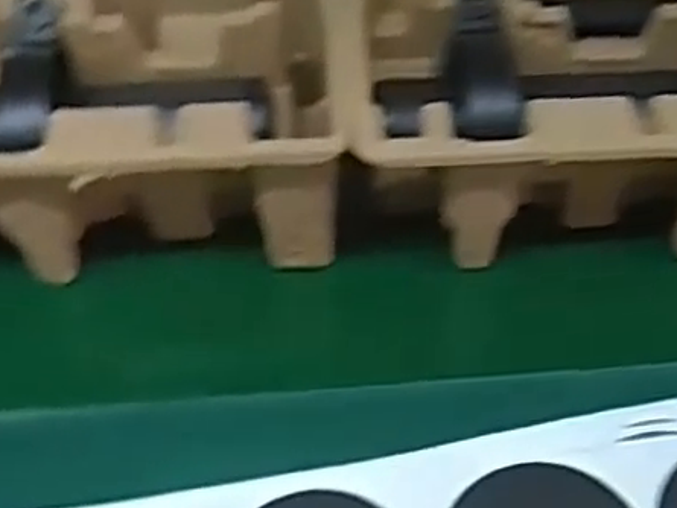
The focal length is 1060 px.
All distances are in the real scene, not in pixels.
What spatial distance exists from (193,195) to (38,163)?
0.305ft

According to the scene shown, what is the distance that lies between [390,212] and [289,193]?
0.090 m

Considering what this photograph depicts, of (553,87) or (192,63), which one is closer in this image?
(553,87)

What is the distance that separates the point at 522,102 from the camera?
514 millimetres

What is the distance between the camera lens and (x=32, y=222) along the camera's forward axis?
55.0 cm

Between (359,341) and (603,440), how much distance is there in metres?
0.187

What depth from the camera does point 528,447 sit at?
1.602ft

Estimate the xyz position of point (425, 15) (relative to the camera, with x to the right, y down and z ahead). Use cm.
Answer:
(4.8, -12.9, 58.2)

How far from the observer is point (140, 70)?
1.903 feet

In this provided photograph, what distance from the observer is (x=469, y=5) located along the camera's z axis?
57.1cm

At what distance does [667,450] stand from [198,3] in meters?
0.335

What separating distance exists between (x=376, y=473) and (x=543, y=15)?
0.251 meters

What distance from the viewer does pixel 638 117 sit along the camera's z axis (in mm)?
499

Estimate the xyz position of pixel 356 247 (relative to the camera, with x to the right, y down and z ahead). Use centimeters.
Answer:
(1.1, -0.4, 62.6)

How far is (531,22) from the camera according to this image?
1.815 ft

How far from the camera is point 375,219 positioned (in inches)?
24.20

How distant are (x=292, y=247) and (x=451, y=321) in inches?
4.51

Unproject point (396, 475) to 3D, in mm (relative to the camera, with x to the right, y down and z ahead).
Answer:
(27, 104, 488)

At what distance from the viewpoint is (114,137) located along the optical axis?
1.644ft

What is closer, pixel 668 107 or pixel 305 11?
pixel 668 107
